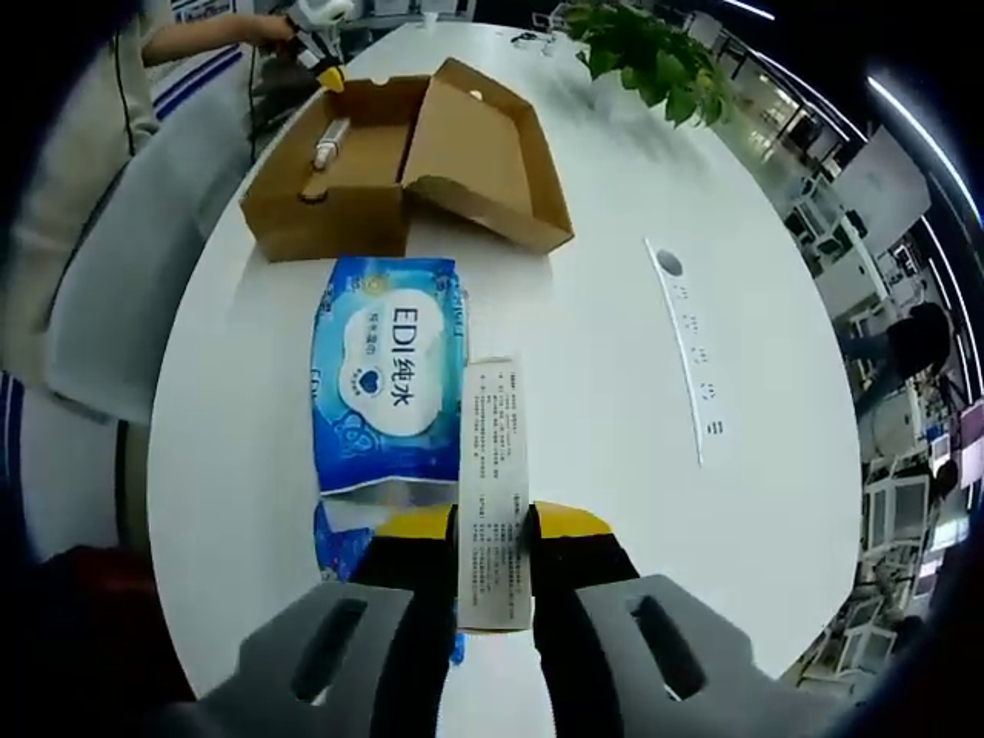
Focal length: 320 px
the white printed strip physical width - 1.0 inches
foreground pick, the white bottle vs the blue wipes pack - the blue wipes pack
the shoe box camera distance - 13.6 inches
